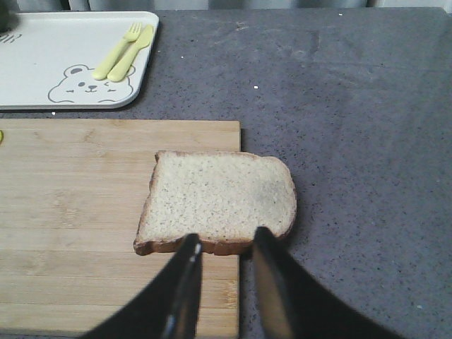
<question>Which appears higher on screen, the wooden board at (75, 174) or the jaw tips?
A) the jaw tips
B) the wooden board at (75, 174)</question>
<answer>B</answer>
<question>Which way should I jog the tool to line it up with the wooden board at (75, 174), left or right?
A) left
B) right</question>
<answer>A</answer>
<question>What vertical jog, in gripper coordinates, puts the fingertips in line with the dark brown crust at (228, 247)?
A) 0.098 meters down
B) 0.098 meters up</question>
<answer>A</answer>
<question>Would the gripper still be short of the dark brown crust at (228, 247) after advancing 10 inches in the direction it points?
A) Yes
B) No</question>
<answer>B</answer>
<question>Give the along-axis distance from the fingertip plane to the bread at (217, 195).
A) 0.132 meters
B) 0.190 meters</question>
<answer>B</answer>
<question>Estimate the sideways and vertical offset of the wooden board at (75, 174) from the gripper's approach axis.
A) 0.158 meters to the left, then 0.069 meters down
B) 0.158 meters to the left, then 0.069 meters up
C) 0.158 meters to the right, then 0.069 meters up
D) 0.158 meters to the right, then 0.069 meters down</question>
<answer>A</answer>
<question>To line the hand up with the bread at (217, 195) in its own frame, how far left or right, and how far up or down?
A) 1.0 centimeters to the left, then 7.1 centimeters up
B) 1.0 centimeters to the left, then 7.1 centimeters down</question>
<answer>B</answer>
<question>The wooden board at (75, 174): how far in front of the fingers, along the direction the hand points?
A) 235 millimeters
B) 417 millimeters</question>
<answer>A</answer>
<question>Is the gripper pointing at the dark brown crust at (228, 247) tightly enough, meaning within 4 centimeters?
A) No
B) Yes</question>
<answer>A</answer>
